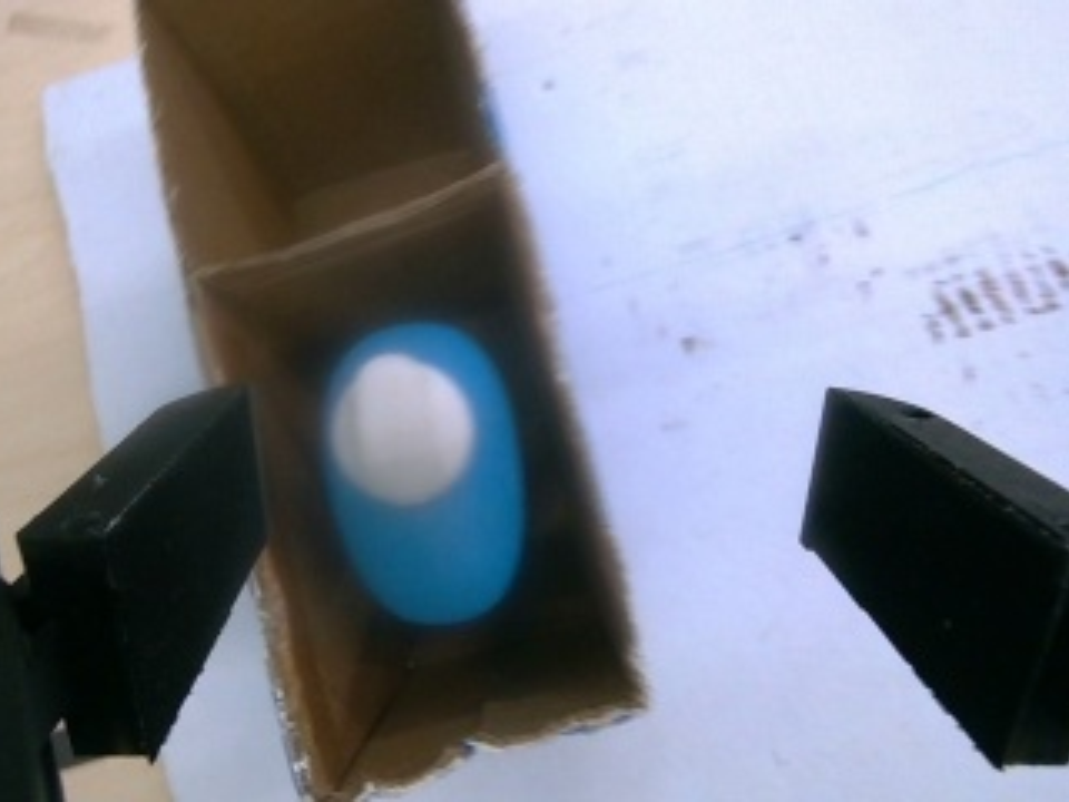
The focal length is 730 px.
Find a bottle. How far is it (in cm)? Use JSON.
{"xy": [425, 479], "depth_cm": 16.9}
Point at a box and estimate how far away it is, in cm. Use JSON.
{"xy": [242, 202], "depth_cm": 28.4}
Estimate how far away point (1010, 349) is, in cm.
34.2
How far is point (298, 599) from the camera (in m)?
0.22
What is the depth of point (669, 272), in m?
0.36
